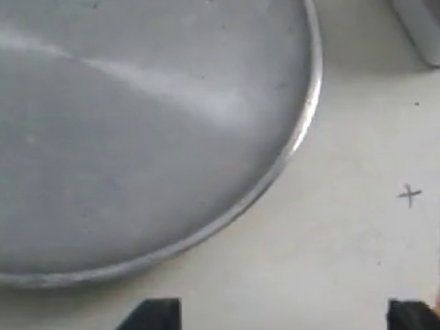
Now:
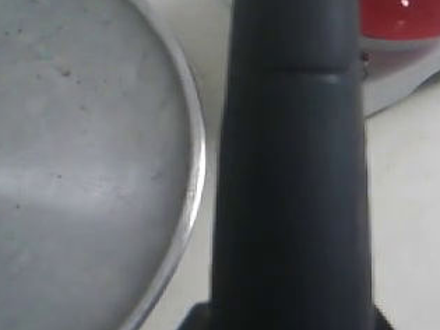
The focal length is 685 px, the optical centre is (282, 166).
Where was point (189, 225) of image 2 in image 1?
[305, 125]
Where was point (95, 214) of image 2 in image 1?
[229, 110]
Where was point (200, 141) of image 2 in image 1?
[319, 63]
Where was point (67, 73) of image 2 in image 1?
out of view
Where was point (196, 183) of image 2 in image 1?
[313, 93]
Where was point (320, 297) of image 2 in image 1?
moved
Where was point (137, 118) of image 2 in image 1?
[266, 40]
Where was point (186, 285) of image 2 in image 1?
[294, 173]
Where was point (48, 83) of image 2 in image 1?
[197, 4]
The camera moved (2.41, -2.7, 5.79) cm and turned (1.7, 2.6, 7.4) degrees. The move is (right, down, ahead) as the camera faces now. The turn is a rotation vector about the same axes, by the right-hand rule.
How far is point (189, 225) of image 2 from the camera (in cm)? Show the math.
Same point in image 1: (305, 125)
Lens distortion: small
Without the rotation = (305, 125) rotated by (-1.7, -2.6, -7.4) degrees = (270, 145)
Parallax in x = 270 - 189 = 81 px
Pixels from centre = 270 - 282 = -12 px
Depth = (focal length * move right - pixels from centre * move ahead) / parallax = (685 * 2.41 - (-12) * 5.79) / 81 = (1650.85 - (-69.48)) / 81 = 1720.33 / 81 = 21.2 cm
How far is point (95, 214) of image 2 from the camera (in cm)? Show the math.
Same point in image 1: (229, 110)
Lens distortion: small
Without the rotation = (229, 110) rotated by (-1.7, -2.6, -7.4) degrees = (192, 139)
Parallax in x = 192 - 95 = 97 px
Pixels from centre = 192 - 282 = -90 px
Depth = (focal length * move right - pixels from centre * move ahead) / parallax = (685 * 2.41 - (-90) * 5.79) / 97 = (1650.85 - (-521.1)) / 97 = 2171.95 / 97 = 22.4 cm
